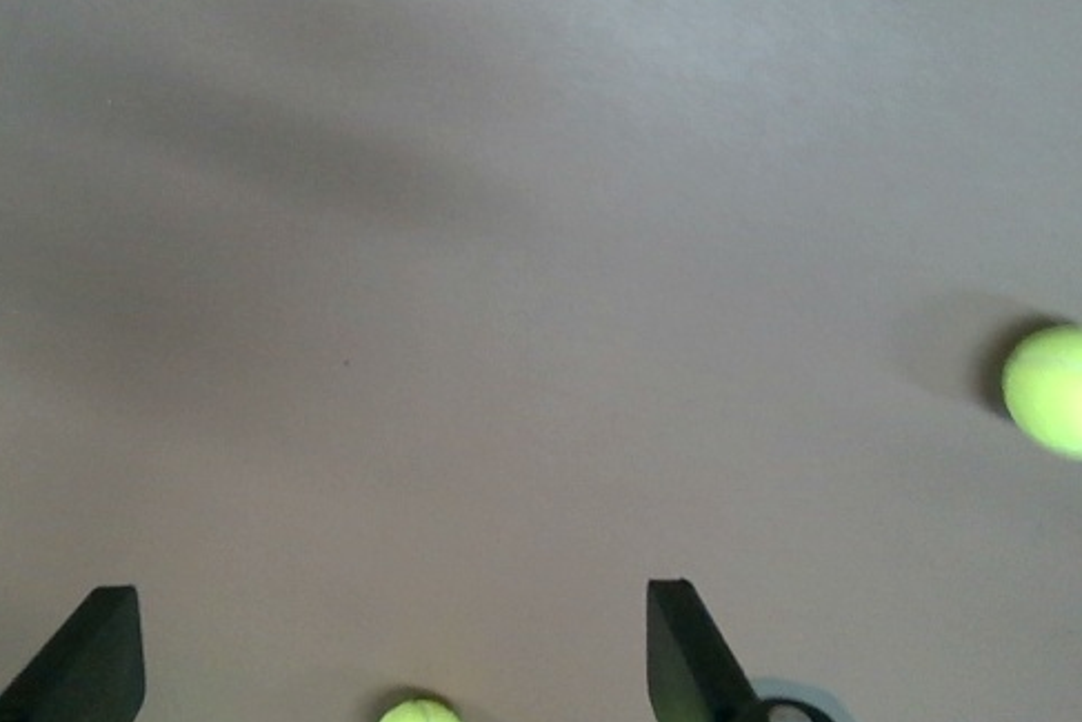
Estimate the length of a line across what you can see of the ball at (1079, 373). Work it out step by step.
Real span ≈ 6.9 cm
Opposite edges: (1079, 327), (1079, 458)
Span in pixels = 458 - 327 = 131 px
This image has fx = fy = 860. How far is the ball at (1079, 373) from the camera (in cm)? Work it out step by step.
Distance = focal length · real span / span in pixels = 860 · 6.9 / 131 = 45.3 cm
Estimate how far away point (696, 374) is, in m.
0.50
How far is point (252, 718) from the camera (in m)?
0.61
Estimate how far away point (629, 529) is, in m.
0.54
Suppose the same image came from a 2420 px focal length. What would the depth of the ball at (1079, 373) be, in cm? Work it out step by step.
Distance = focal length · real span / span in pixels = 2420 · 6.9 / 131 = 127.5 cm
